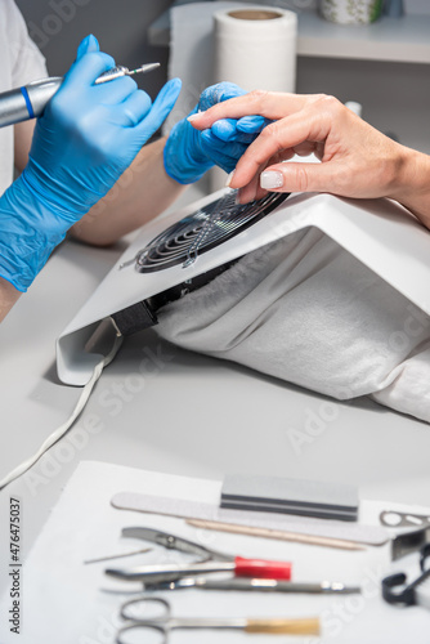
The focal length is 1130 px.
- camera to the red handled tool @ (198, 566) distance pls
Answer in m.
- It's 0.753 metres away.
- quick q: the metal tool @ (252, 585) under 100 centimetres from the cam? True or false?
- true
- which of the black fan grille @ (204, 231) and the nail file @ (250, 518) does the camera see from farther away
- The more distant is the black fan grille.
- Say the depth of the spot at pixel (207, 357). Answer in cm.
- It's about 96.9 centimetres away.
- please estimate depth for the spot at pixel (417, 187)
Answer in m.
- 0.914 metres, roughly.
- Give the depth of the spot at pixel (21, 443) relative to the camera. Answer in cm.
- I'd estimate 86.8 centimetres.
